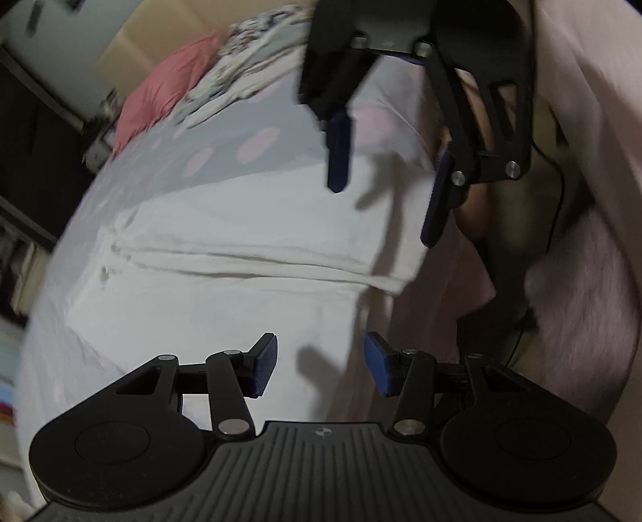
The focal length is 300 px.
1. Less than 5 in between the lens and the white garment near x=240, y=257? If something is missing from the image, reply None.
No.
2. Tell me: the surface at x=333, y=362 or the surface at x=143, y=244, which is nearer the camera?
The surface at x=333, y=362.
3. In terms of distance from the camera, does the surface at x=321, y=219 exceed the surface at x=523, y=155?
Yes.
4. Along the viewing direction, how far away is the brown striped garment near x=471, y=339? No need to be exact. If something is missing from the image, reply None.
None
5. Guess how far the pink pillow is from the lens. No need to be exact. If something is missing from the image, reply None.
About 36 in.
